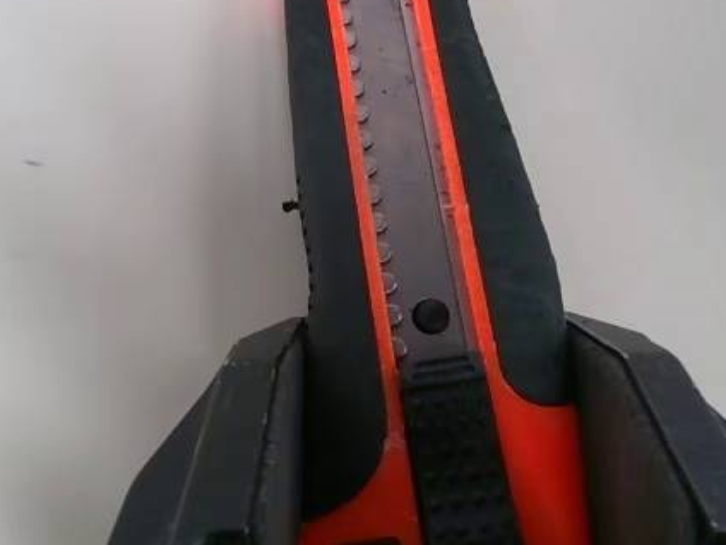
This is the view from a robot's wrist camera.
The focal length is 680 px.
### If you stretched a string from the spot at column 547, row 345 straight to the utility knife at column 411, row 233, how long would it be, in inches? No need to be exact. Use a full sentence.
In the real scene, the spot at column 547, row 345 and the utility knife at column 411, row 233 are separated by 1 inch, point to point.

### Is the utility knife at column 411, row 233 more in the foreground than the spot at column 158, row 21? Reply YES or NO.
YES

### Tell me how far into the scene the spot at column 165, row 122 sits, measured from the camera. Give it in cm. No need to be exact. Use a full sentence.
From the lens, the spot at column 165, row 122 is about 11 centimetres away.

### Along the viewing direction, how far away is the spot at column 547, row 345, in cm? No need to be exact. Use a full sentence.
The spot at column 547, row 345 lies at roughly 9 centimetres from the camera.

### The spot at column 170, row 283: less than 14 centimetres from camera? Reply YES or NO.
YES

